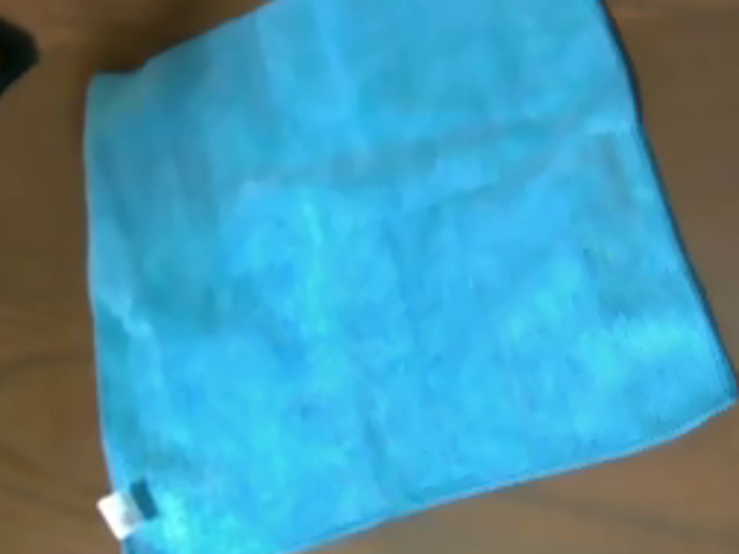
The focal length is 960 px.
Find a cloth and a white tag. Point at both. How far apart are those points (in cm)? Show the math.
Cloth: at (403, 326), depth ≈ 45.9 cm
White tag: at (121, 517), depth ≈ 47.8 cm
Offset in the image plane ≈ 17.0 cm
Depth offset = 47.8 - 45.9 = 1.9 cm
Total distance = √(offset in the image plane² + depth offset²) = √(17.0² + 1.9²) = 17.1 cm
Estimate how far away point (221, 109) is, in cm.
51.9
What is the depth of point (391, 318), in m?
0.461
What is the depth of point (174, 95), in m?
0.532
